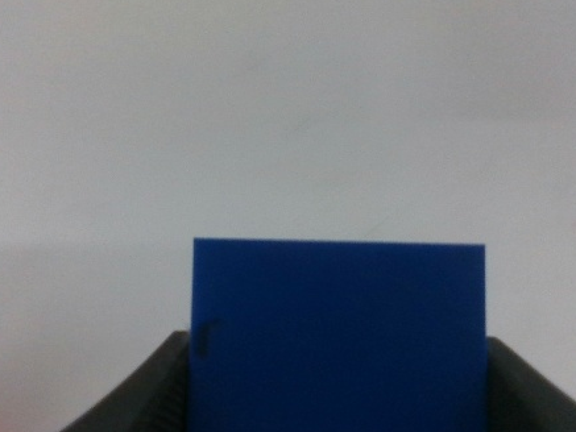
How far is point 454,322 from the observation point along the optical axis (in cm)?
10.4

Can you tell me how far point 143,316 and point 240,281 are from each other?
0.599 ft

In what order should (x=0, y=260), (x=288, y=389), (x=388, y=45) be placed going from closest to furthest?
(x=288, y=389) < (x=0, y=260) < (x=388, y=45)

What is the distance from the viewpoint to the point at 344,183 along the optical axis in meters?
0.286

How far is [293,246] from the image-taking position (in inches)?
4.12

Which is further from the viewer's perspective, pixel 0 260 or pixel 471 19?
pixel 471 19

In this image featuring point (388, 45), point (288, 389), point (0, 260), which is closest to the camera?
point (288, 389)

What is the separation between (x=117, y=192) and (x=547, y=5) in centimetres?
23.4

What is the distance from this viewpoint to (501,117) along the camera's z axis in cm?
29.3

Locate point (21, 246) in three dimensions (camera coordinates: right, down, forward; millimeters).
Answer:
(-123, 14, 277)

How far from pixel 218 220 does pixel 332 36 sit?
0.359 ft

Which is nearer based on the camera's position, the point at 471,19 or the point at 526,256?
the point at 526,256

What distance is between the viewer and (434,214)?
0.285 meters

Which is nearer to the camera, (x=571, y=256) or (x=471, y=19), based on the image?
(x=571, y=256)

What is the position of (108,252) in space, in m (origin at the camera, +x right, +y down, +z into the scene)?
(-0.083, 0.017, 0.278)

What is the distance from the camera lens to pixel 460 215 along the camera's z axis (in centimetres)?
28.5

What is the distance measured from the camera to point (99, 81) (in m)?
0.293

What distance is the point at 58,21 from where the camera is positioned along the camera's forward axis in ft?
0.977

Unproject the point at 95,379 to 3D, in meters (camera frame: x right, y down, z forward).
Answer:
(-0.086, 0.074, 0.267)

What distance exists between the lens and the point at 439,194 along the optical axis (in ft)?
0.939

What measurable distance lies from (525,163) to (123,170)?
0.194m

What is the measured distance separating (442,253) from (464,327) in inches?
0.53

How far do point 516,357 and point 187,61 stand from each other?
0.770 ft
